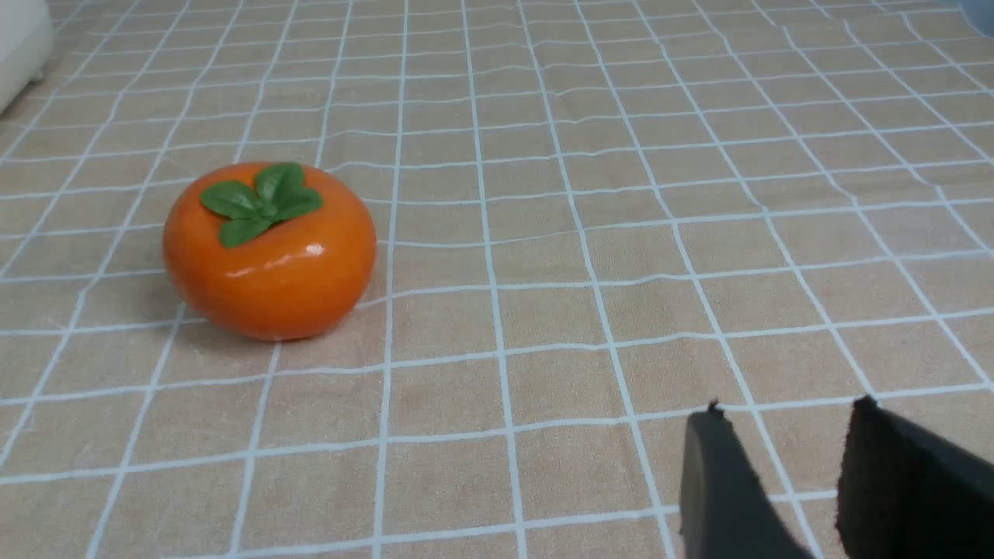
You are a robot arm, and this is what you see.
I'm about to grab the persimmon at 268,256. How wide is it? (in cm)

Probably around 8.6 centimetres.

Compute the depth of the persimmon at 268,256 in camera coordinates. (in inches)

It's about 11.0 inches away.

